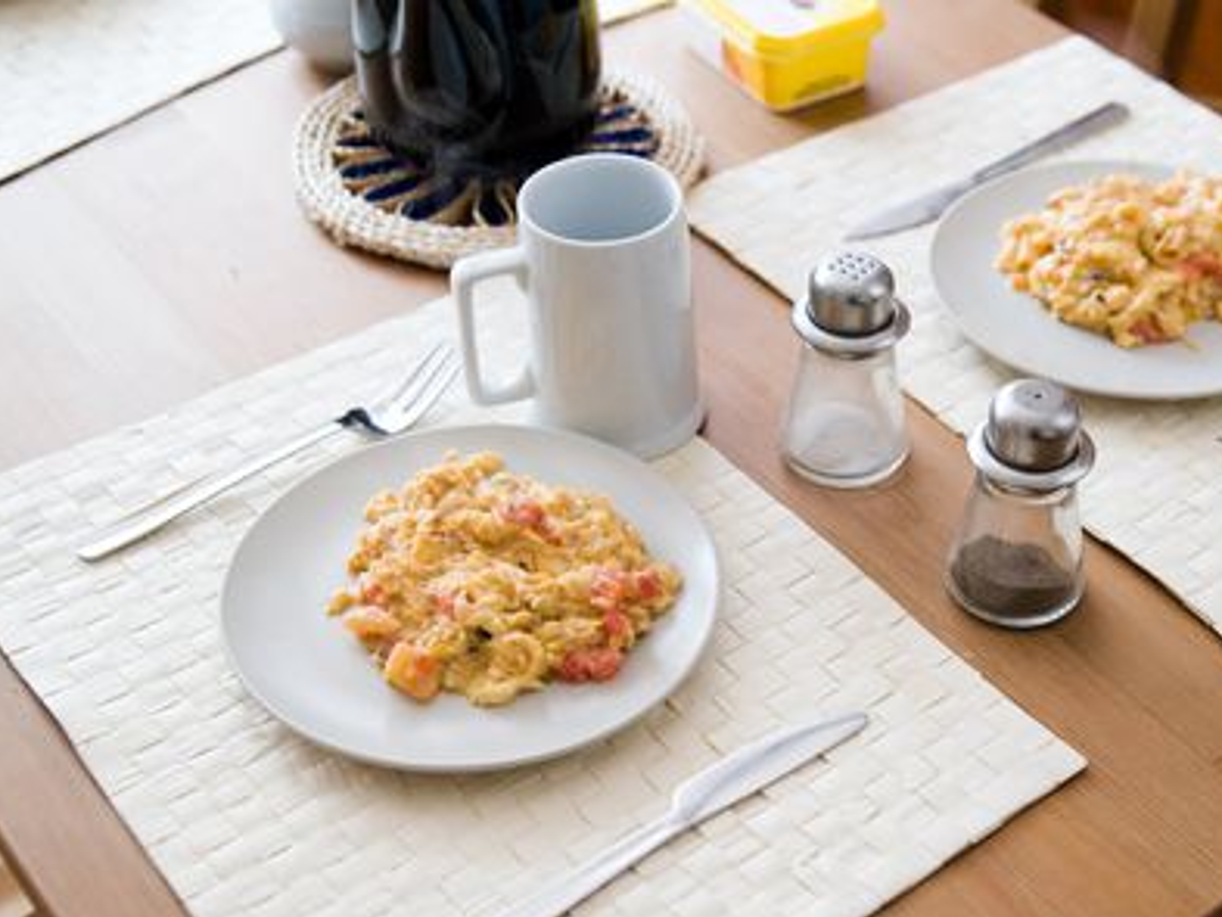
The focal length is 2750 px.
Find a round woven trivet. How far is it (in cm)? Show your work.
Pixel: (452, 203)
Endpoints: (300, 200), (698, 135)
Size in the image = sqrt((698 - 300)^2 + (200 - 135)^2) = 403 px
True size ≈ 20.4 cm
Depth = focal length * true size / size in the image = 2750 * 20.4 / 403 = 139.2 cm
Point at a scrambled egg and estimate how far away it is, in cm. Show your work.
Pixel: (499, 582)
Endpoints: (340, 592), (676, 589)
Size in the image = sqrt((676 - 340)^2 + (592 - 589)^2) = 336 px
True size ≈ 13.7 cm
Depth = focal length * true size / size in the image = 2750 * 13.7 / 336 = 112.1 cm
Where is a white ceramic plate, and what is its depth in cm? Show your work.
Pixel: (446, 725)
Endpoints: (228, 632), (713, 582)
Size in the image = sqrt((713 - 228)^2 + (632 - 582)^2) = 488 px
True size ≈ 19.8 cm
Depth = focal length * true size / size in the image = 2750 * 19.8 / 488 = 111.6 cm
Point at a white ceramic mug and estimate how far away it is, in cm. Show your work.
Pixel: (598, 303)
Endpoints: (579, 156), (614, 442)
Size in the image = sqrt((614 - 579)^2 + (442 - 156)^2) = 288 px
True size ≈ 12.6 cm
Depth = focal length * true size / size in the image = 2750 * 12.6 / 288 = 120.3 cm
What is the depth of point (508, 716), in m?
1.090
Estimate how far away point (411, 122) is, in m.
1.376
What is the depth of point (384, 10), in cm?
133.0
